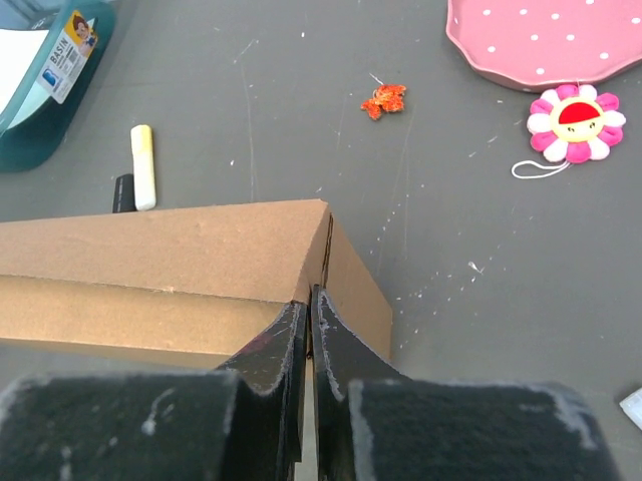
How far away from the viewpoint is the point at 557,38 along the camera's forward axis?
14.13 inches

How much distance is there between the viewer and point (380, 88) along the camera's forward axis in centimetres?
40.3

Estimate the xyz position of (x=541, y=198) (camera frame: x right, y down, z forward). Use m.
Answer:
(0.181, -0.037, 0.320)

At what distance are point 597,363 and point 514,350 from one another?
0.053m

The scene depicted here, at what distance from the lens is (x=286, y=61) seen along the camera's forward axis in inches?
18.35

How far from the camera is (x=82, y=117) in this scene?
21.54 inches

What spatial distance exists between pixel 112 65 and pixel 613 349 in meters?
0.680

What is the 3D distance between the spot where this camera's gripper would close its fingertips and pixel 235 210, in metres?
0.053

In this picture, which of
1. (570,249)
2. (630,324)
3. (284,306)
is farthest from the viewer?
(570,249)

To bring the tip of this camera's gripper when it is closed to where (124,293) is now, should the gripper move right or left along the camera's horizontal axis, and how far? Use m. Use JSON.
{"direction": "left", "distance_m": 0.084}

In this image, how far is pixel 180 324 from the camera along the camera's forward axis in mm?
162

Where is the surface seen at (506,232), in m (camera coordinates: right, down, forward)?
(0.151, -0.009, 0.318)

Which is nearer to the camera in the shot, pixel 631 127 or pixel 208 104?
pixel 631 127

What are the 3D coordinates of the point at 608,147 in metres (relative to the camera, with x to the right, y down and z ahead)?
(0.229, -0.077, 0.310)

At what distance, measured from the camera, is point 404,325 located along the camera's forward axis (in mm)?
316

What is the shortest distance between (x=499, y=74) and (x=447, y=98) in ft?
0.163

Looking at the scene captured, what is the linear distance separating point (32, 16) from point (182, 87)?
1.459ft

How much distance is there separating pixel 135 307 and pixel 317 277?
0.084 m

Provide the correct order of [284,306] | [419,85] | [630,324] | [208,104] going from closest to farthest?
[284,306] < [630,324] < [419,85] < [208,104]

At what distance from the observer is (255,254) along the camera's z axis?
0.149 meters

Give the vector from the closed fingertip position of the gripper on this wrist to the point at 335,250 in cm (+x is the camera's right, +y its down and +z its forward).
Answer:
(1.0, -1.7, 2.3)

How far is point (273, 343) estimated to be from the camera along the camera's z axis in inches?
3.68

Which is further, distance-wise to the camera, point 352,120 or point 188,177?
point 188,177

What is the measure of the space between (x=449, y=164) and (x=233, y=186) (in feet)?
0.724

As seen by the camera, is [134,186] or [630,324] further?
[134,186]

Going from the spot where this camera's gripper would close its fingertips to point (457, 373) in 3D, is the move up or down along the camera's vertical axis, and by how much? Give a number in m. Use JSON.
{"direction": "down", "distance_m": 0.077}

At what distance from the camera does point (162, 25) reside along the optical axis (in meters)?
0.572
